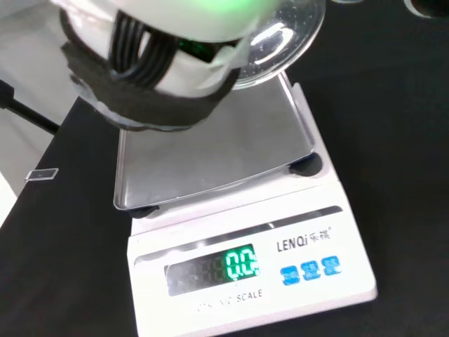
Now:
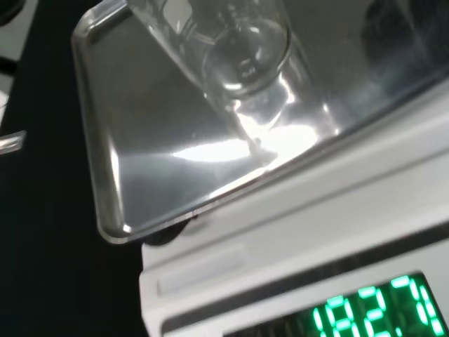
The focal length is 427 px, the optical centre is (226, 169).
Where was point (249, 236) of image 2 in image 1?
[186, 223]
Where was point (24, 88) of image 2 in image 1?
[61, 141]
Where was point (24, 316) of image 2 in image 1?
[39, 273]
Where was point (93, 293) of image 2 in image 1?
[88, 262]
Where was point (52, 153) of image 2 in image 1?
[75, 182]
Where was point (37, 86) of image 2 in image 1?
[70, 141]
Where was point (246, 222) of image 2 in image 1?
[186, 217]
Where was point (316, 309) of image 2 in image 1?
[208, 255]
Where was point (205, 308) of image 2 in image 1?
[158, 252]
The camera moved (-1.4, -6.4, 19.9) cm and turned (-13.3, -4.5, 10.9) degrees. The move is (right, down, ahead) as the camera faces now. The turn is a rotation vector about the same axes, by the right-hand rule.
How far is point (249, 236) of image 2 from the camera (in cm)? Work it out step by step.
In image 1: (186, 223)
Lens distortion: small
Without the rotation = (186, 223) rotated by (13.3, 4.5, -10.9) degrees = (221, 127)
Disparity in y = 127 - 236 = -109 px
Pixels from centre = 127 - 169 = -42 px
Depth = (focal length * move down - pixels from centre * move ahead) / disparity = (427 * (-6.4) - (-42) * 19.9) / (-109) = (-2732.8 - (-835.8)) / (-109) = -1897 / (-109) = 17.4 cm
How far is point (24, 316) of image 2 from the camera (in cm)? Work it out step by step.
In image 1: (39, 273)
Lens distortion: small
Without the rotation = (39, 273) rotated by (13.3, 4.5, -10.9) degrees = (96, 199)
Disparity in y = 199 - 316 = -117 px
Pixels from centre = 199 - 169 = 30 px
Depth = (focal length * move down - pixels from centre * move ahead) / disparity = (427 * (-6.4) - 30 * 19.9) / (-117) = (-2732.8 - 597) / (-117) = -3329.8 / (-117) = 28.5 cm
